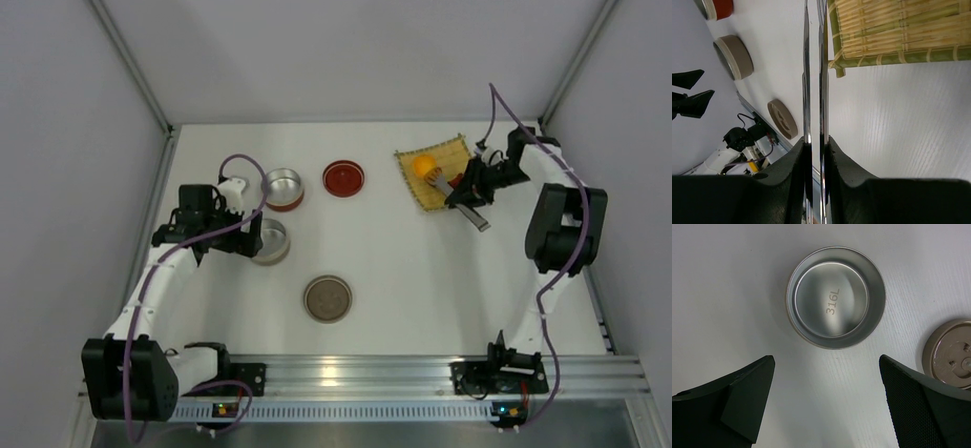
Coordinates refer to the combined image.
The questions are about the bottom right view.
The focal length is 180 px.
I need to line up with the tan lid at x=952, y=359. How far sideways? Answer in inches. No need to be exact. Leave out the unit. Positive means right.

7

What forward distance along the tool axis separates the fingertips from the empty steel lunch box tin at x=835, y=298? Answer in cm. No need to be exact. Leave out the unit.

11

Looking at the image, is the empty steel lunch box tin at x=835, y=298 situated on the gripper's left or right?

right

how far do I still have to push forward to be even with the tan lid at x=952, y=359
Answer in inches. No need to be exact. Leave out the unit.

3

